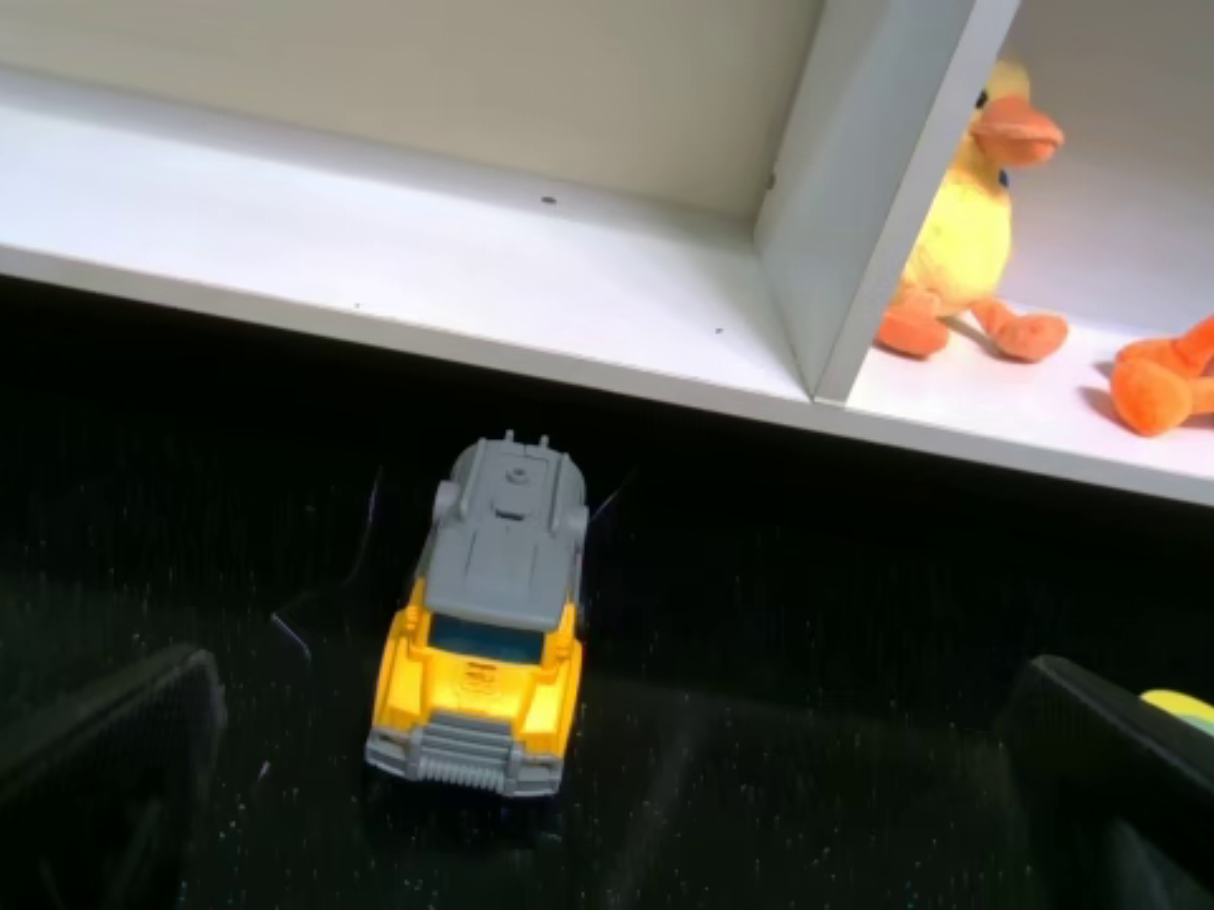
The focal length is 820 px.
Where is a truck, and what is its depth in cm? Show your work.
Location: (484, 643)
Endpoints: (459, 784), (524, 446)
Span in pixels = sqrt((524 - 459)**2 + (784 - 446)**2) = 344 px
Actual span ~ 10.2 cm
Depth = focal length * actual span / span in pixels = 820 * 10.2 / 344 = 24.3 cm
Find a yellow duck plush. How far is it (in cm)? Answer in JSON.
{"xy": [954, 266], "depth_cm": 34.9}
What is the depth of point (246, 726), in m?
0.251
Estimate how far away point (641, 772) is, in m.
0.266
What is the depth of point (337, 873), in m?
0.221
